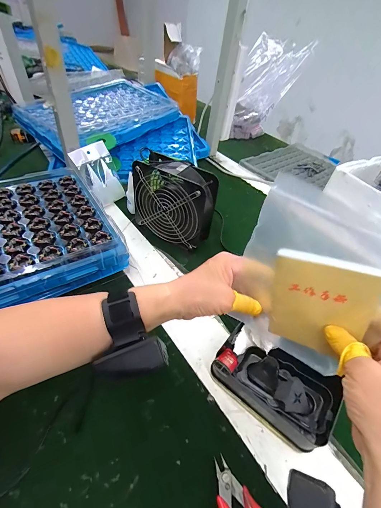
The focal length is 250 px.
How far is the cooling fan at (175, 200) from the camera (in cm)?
49.0
